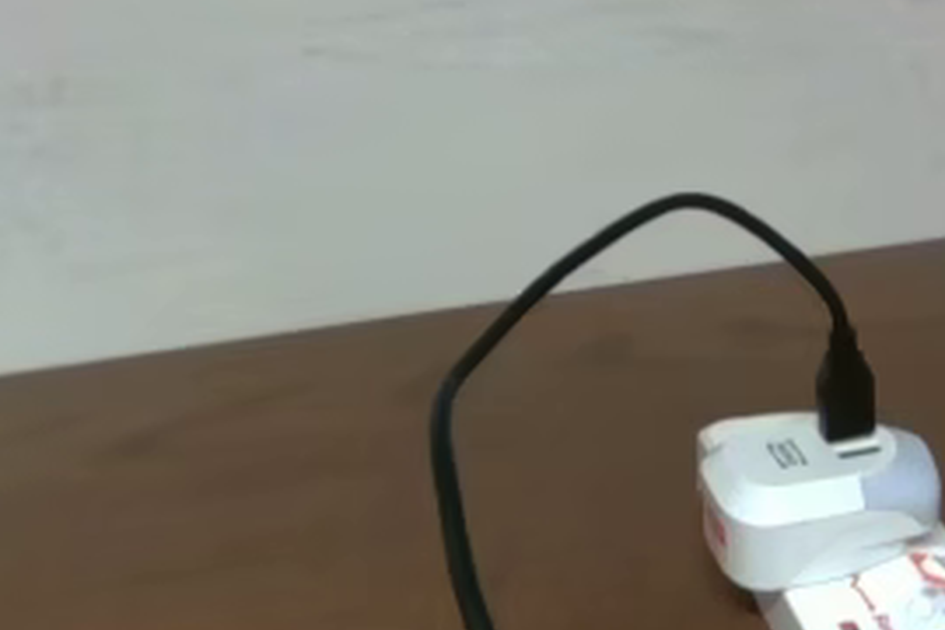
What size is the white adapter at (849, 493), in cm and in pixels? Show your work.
Real size ≈ 7.0 cm
Edges: (706, 510), (936, 484)
Size in the image = √((936 - 706)² + (510 - 484)²) = 231 px
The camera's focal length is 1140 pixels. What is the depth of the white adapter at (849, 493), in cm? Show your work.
Distance from the camera = focal length · real size / size in the image = 1140 · 7.0 / 231 = 34.5 cm
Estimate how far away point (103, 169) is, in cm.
56.5
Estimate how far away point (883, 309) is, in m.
0.562
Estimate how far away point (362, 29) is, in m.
0.548
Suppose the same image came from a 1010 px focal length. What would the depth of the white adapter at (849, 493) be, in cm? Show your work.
Distance from the camera = focal length · real size / size in the image = 1010 · 7.0 / 231 = 30.6 cm
